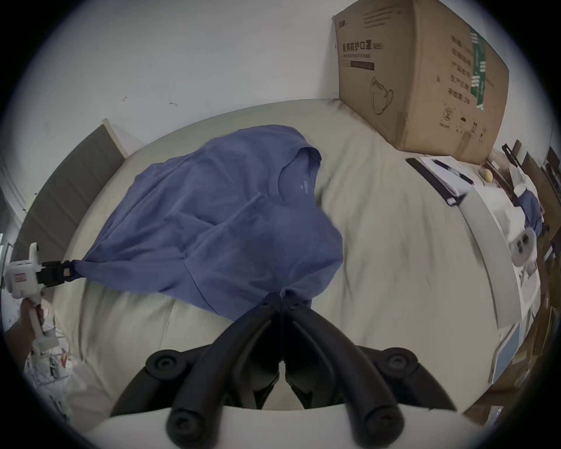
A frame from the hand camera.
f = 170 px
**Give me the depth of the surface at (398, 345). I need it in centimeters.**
12 centimeters.

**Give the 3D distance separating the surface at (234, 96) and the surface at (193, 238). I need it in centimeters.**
87 centimeters.

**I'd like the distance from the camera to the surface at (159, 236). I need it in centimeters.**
21 centimeters.

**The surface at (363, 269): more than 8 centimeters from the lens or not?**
Yes.

